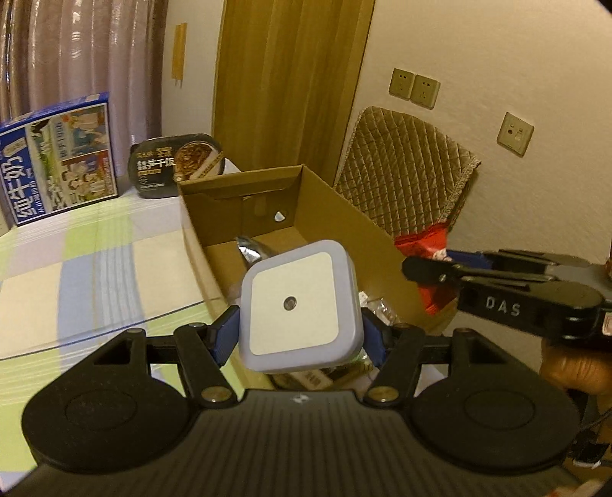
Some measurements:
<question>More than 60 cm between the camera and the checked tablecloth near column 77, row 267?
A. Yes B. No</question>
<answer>B</answer>
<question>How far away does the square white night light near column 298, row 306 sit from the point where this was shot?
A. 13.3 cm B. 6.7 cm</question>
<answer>A</answer>
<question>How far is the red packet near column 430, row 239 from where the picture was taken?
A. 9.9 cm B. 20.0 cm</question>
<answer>B</answer>
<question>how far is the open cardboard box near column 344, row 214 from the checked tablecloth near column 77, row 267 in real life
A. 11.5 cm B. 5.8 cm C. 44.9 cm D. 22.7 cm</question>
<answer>C</answer>
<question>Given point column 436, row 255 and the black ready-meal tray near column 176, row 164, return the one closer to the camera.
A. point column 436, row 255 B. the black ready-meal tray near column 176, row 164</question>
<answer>A</answer>
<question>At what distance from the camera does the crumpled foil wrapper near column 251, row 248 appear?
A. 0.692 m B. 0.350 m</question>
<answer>B</answer>
